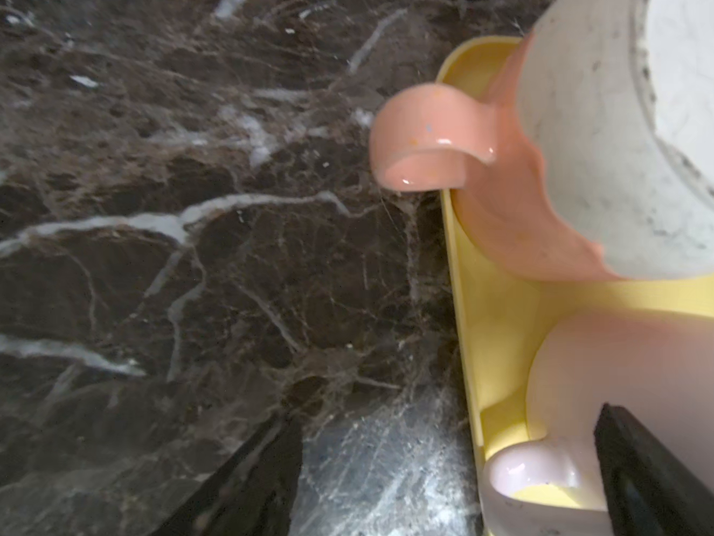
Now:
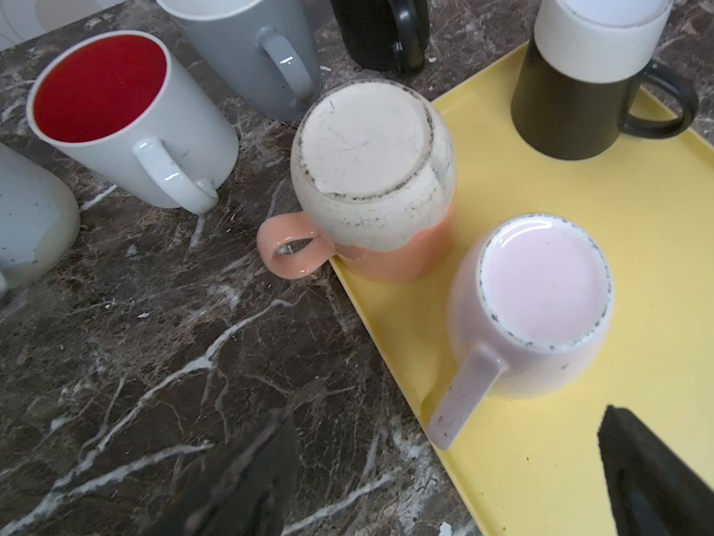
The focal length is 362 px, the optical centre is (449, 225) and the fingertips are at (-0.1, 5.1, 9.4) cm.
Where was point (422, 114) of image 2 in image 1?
out of view
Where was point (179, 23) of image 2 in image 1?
out of view
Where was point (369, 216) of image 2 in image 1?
[698, 234]
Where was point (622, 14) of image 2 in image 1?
out of view
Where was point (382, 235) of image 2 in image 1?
[663, 267]
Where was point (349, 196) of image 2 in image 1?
[705, 181]
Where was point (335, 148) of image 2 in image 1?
[680, 54]
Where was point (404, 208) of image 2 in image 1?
out of view
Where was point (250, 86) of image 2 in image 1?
out of view
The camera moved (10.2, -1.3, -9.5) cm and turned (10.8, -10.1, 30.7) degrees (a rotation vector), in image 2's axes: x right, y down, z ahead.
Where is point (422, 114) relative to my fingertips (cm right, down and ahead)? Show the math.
Match in image 1: out of view, so can't triangulate
Depth ≈ 18.2 cm
Right of the camera ≈ -1.4 cm
Down from the camera ≈ -5.2 cm
From the fingertips = (right, down, depth) − fingertips = (-1.4, -5.2, 18.2) − (-0.1, 5.1, 9.4) = (-1.3, -10.3, 8.8) cm
Would the fingertips close on that exact spot? no
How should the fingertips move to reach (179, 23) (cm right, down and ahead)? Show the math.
Match in image 1: out of view, so can't triangulate
Depth ≈ 21.3 cm
Right of the camera ≈ -15.9 cm
Down from the camera ≈ -11.1 cm
From the fingertips = (right, down, depth) − fingertips = (-15.9, -11.1, 21.3) − (-0.1, 5.1, 9.4) = (-15.8, -16.2, 11.9) cm
Would the fingertips close on that exact spot? no
